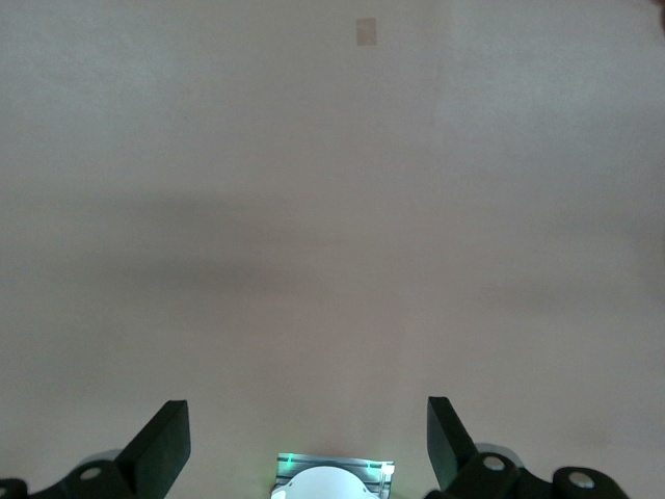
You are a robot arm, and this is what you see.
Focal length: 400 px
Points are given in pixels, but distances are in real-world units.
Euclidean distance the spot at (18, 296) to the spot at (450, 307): 64.8cm
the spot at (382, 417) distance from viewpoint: 64.5cm
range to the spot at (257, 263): 57.4cm
